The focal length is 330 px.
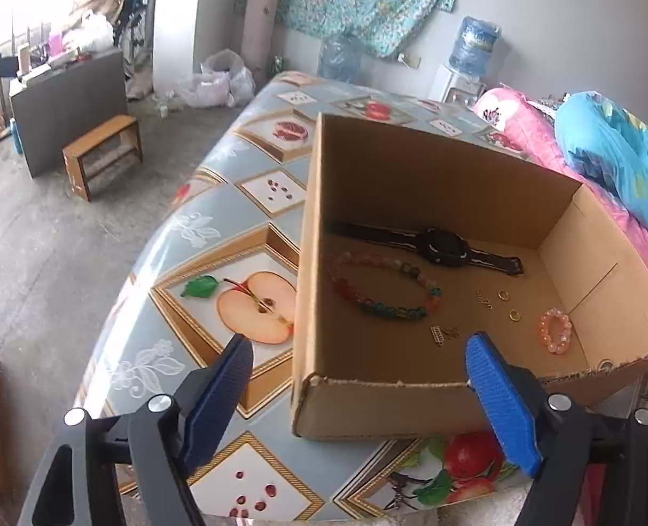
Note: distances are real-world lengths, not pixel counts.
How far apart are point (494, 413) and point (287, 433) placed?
15.0 cm

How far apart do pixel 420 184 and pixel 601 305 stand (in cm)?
22.9

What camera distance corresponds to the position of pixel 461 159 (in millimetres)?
271

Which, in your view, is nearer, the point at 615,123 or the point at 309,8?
the point at 615,123

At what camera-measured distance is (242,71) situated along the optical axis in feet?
4.999

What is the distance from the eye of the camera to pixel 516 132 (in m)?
0.683

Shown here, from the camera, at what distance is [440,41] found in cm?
169.5

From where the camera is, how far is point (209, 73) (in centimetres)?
146.0

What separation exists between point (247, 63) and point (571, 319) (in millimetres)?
2111

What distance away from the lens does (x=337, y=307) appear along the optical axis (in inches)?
10.33

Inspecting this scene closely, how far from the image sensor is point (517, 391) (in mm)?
71

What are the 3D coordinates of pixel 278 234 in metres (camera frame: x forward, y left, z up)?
(0.307, 0.043, 0.027)

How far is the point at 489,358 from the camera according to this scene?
0.290 ft

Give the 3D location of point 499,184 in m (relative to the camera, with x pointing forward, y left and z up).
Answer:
(0.288, -0.175, 0.079)

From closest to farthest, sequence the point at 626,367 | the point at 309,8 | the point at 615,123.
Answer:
the point at 626,367 → the point at 615,123 → the point at 309,8

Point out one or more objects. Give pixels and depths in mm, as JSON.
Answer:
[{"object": "cardboard box", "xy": [455, 176], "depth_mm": 285}, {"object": "bench", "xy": [102, 135], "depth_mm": 897}]

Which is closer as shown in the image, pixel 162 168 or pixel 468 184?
pixel 468 184

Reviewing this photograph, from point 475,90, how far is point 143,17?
7.188 feet
